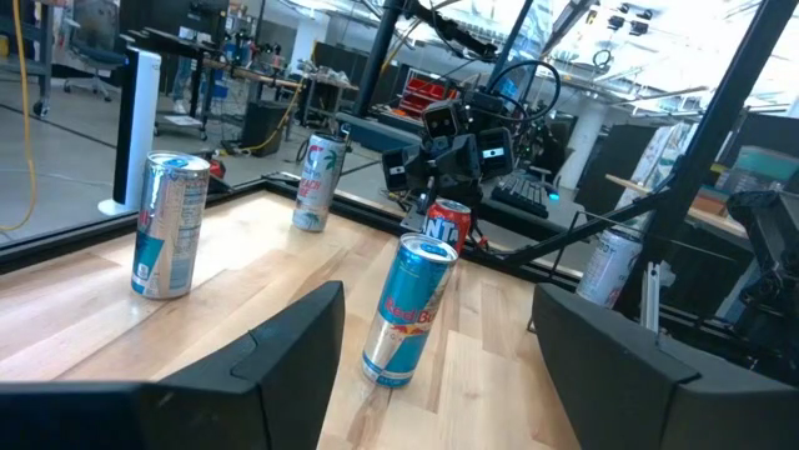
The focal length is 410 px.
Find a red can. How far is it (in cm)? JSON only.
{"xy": [447, 223], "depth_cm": 57.6}
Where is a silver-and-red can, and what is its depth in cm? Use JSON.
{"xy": [326, 145], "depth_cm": 63.8}
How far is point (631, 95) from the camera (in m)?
4.136
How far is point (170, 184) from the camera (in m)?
0.356
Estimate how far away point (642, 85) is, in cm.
408.7
